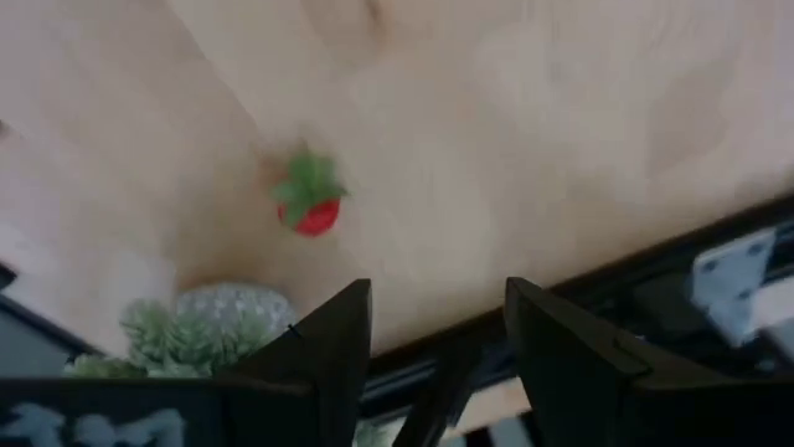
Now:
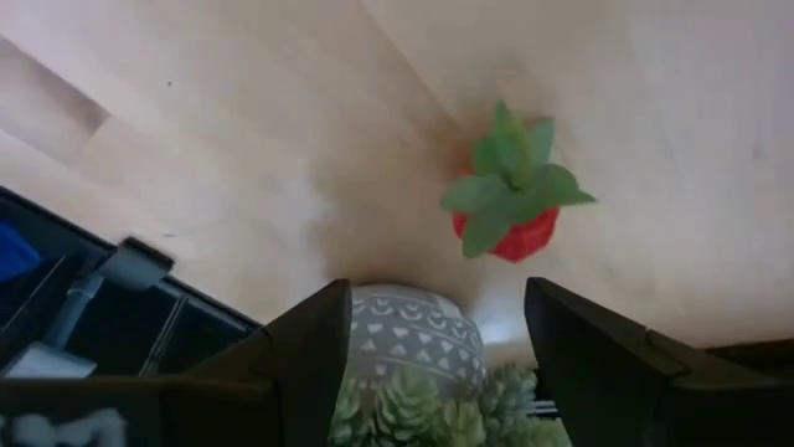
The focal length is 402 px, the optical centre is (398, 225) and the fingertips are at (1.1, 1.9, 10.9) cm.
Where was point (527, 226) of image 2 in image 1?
[318, 212]
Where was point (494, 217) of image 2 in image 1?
[300, 205]
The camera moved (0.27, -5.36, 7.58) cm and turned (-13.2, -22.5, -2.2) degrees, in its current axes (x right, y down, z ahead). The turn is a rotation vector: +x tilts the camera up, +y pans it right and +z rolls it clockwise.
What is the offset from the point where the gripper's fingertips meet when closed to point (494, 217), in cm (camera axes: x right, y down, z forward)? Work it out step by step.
Same point in image 1: (300, 205)
Lens distortion: small
With the camera's turn undone = (300, 205) rotated by (13.2, 22.5, 2.2) degrees = (463, 109)
Shift in y = 109 − 217 = -108 px
Pixels from centre = 109 − 225 = -116 px
Depth = (focal length × move down − pixels from centre × move ahead) / shift = (402 × (-5.36) − (-116) × 7.58) / (-108) = (-2154.72 − (-879.28)) / (-108) = -1275.44 / (-108) = 11.8 cm
Right of the camera = (x − centre x) × depth / focal length = (494 − 398) × 11.8 / 402 = 2.8 cm
Down from the camera = (y − centre y) × depth / focal length = (217 − 225) × 11.8 / 402 = -0.2 cm
Offset = (right, down, depth) − fingertips = (2.8, -0.2, 11.8) − (1.1, 1.9, 10.9) = (1.7, -2.1, 0.9) cm
Is that point where the fingertips would close? no
